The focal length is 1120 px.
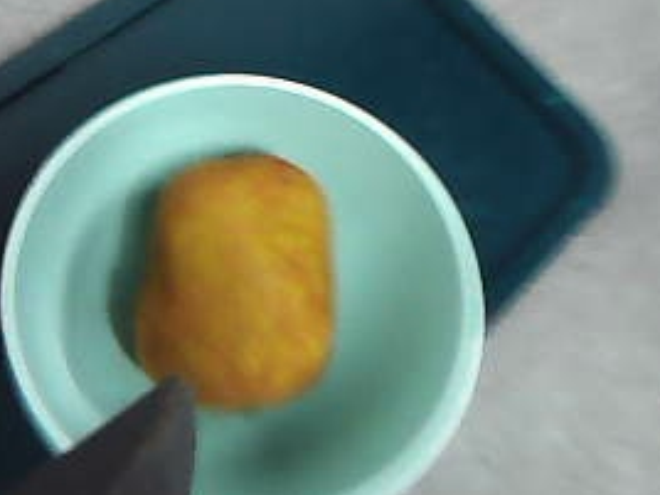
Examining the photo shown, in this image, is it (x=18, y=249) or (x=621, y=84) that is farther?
(x=621, y=84)

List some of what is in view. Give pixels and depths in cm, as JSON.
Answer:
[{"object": "golden fruit", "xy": [237, 279], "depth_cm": 30.7}]

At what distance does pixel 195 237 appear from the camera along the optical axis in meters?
0.311

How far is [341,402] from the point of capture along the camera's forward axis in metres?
0.330

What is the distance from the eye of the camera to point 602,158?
39.5cm

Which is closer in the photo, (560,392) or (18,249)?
(18,249)

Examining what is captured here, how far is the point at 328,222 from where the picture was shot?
335mm

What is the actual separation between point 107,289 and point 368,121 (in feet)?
0.298

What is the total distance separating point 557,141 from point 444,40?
55 mm

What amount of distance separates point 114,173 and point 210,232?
0.110 ft

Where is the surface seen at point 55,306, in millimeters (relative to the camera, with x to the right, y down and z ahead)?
(-73, 15, 313)

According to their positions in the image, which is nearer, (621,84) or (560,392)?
(560,392)

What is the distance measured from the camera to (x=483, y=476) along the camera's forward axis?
353 mm

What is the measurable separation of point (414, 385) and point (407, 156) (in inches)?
2.55

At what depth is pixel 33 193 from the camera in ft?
0.947

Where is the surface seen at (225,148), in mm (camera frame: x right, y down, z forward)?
(-31, -29, 334)

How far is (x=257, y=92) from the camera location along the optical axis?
31.9cm

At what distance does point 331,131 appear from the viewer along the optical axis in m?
0.327
